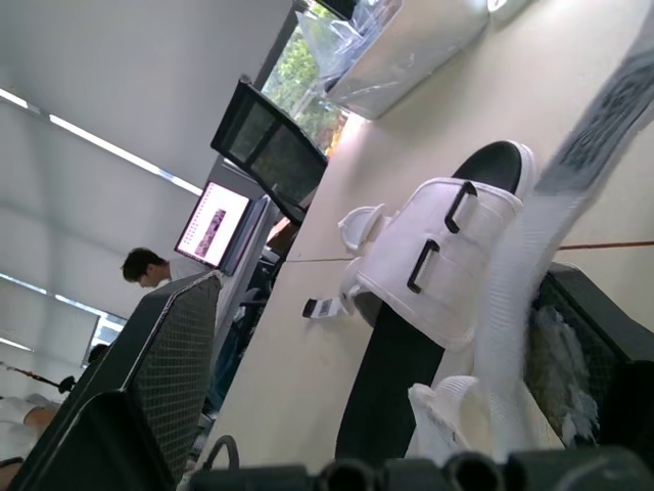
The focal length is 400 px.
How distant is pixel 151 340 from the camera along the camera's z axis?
0.216 ft

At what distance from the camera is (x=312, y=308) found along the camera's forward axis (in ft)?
1.70

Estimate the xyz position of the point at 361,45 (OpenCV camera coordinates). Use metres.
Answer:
(0.044, -0.271, 0.526)

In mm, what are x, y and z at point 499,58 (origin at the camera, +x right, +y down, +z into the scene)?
(166, -185, 382)

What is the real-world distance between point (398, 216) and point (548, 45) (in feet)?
0.64

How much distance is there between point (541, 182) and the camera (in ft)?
0.30

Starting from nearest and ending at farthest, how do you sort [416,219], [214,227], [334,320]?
[416,219], [334,320], [214,227]

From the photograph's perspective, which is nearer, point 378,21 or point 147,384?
point 147,384

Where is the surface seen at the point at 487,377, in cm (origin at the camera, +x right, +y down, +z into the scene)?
(3.4, 2.7, 8.4)

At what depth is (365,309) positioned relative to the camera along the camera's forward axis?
308 mm

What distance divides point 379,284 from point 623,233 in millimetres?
132

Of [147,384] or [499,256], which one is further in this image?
[499,256]

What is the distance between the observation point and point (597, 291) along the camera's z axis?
70 millimetres

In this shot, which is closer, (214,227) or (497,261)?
(497,261)

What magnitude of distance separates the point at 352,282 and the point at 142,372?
0.827 ft

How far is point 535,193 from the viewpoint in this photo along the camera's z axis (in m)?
0.09

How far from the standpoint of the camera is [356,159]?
26.25 inches

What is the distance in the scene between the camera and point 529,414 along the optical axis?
8.6 cm

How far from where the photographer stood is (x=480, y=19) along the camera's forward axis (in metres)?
0.42

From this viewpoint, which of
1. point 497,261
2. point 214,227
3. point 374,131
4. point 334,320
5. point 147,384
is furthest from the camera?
point 214,227

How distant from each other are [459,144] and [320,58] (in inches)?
11.77

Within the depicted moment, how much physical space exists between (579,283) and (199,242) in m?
1.35

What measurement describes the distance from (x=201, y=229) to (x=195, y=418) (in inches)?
51.87
